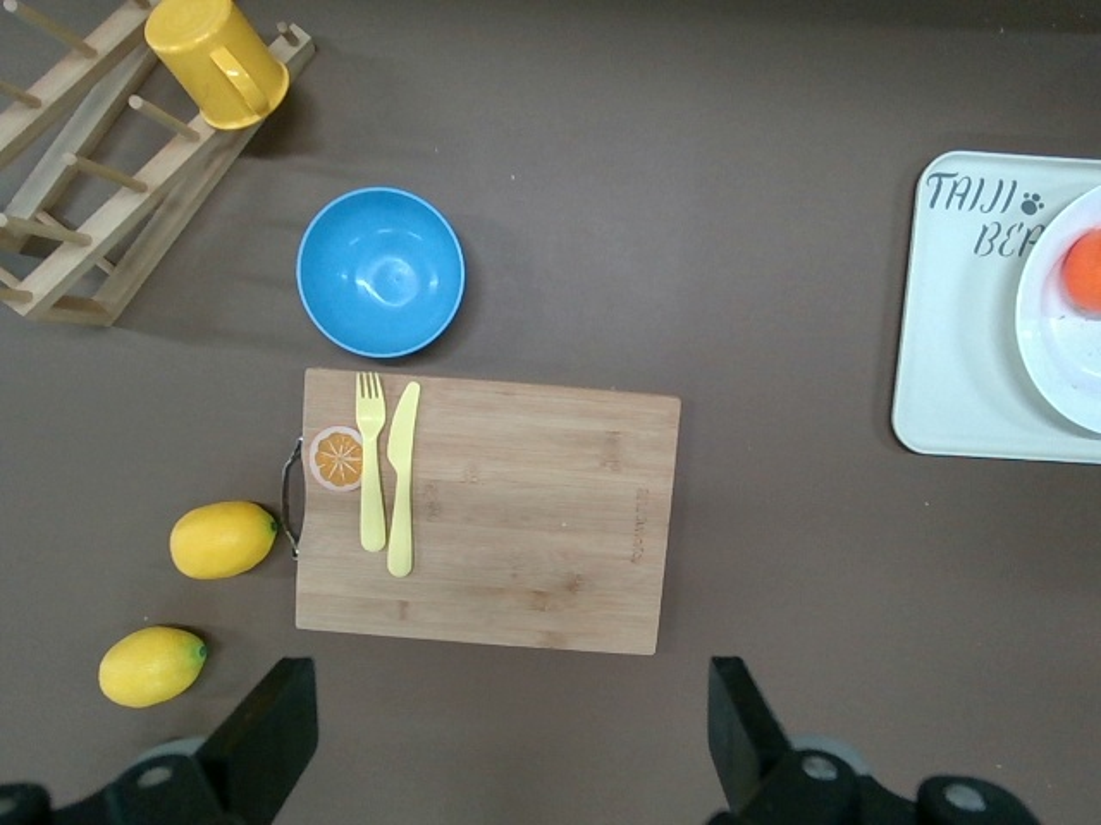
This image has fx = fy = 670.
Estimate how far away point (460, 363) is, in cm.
59.6
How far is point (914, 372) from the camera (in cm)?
60.4
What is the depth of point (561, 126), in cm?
57.9
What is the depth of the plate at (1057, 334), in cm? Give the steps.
True span ≈ 17.3 cm
Opposite edges: (1057, 215), (1057, 409)
Span in the image = 409 - 215 = 194 px
Depth = focal length * true span / span in the image = 670 * 17.3 / 194 = 59.7 cm
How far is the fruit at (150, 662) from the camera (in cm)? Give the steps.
True span ≈ 6.2 cm
Opposite edges: (136, 633), (168, 698)
Span in the image = sqrt((168 - 136)^2 + (698 - 633)^2) = 72 px
Depth = focal length * true span / span in the image = 670 * 6.2 / 72 = 57.7 cm
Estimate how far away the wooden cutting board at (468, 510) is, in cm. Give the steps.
True span ≈ 32.3 cm
Opposite edges: (304, 498), (666, 526)
Span in the image = sqrt((666 - 304)^2 + (526 - 498)^2) = 363 px
Depth = focal length * true span / span in the image = 670 * 32.3 / 363 = 59.6 cm
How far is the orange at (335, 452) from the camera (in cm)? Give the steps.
True span ≈ 5.6 cm
Opposite edges: (335, 427), (335, 490)
Span in the image = 490 - 427 = 63 px
Depth = focal length * true span / span in the image = 670 * 5.6 / 63 = 59.6 cm
